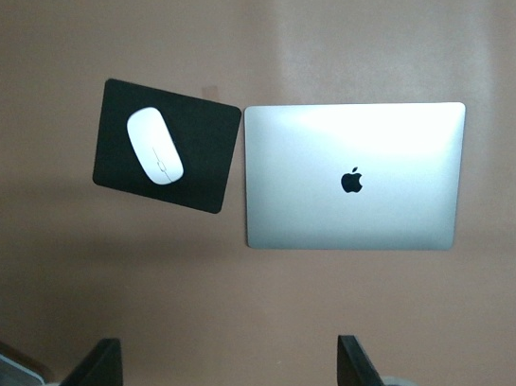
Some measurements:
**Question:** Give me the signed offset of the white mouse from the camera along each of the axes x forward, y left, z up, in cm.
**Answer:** [52.5, 14.7, 9.3]

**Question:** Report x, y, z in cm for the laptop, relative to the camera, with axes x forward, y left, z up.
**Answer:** [53.0, -12.8, 4.4]

